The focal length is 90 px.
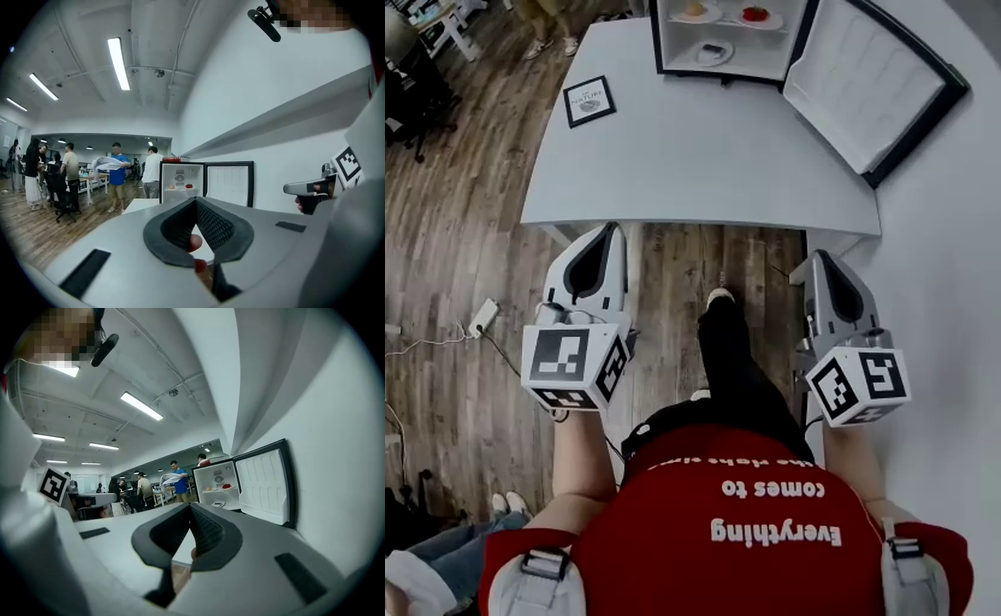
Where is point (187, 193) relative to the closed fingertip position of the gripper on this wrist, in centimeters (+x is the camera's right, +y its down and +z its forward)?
(-7.3, 39.9, 86.1)

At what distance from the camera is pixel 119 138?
13.330 ft

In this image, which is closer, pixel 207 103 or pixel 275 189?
pixel 275 189

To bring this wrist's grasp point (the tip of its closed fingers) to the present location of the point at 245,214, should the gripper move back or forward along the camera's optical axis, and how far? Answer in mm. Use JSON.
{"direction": "back", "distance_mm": 48}

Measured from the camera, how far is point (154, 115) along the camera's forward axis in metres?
2.816

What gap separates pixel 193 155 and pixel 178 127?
1.393 meters

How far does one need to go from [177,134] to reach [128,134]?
5.144 feet

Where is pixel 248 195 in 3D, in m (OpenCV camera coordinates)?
(0.401, 0.311, 0.569)

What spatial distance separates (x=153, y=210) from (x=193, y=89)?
2076 millimetres

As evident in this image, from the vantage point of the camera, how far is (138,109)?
8.630ft

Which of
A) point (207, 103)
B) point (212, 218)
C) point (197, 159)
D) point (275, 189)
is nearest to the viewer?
point (212, 218)

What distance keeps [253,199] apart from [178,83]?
2.479 m

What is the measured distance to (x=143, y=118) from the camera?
2687mm

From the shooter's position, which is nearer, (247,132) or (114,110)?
(247,132)

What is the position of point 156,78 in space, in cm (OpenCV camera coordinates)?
(-87.8, -174.9, 167.7)

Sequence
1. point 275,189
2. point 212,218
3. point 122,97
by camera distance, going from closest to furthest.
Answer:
point 212,218 → point 275,189 → point 122,97

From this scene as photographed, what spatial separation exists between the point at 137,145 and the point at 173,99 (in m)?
3.394

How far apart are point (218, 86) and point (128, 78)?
2109mm

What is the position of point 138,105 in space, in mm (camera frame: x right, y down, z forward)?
(-1918, -1648, 2636)

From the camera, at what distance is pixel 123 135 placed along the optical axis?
253.1 centimetres

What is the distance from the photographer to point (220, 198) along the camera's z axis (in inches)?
27.61

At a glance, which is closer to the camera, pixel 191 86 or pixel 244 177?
pixel 244 177

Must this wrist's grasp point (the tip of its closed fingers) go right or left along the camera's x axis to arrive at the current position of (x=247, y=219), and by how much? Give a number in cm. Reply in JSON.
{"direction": "right", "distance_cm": 3.4}

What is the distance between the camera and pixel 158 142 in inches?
173.74

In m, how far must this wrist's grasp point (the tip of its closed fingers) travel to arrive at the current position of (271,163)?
0.622

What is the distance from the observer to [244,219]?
0.055 meters

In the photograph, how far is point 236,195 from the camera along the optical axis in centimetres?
63.5
